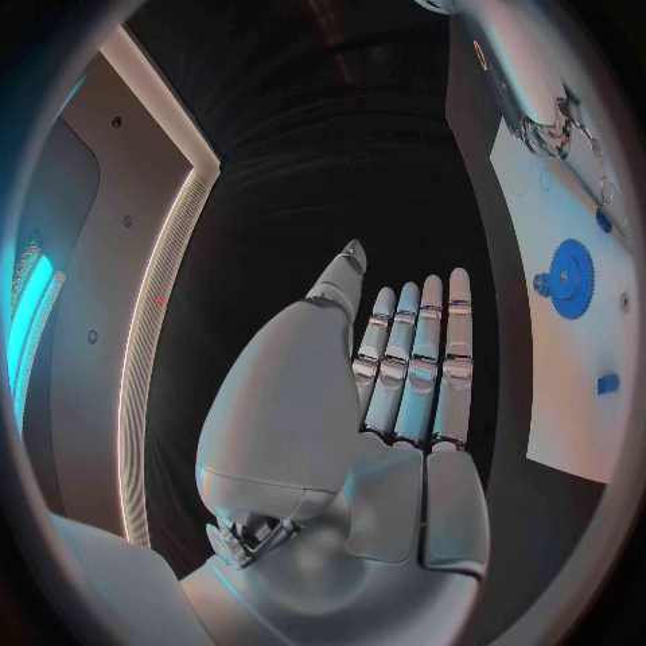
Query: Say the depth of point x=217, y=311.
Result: Roughly 82.3 cm.
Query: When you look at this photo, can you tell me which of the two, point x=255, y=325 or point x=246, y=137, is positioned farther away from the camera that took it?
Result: Point x=246, y=137.
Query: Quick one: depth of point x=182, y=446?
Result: Roughly 69.1 cm.
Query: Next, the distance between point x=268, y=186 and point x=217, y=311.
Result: Roughly 66.0 cm.
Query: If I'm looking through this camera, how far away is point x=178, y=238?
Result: Roughly 102.5 cm.
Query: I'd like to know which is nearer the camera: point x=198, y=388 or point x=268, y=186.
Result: Point x=198, y=388.
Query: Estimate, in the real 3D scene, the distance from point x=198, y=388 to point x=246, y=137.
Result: Roughly 153.6 cm.
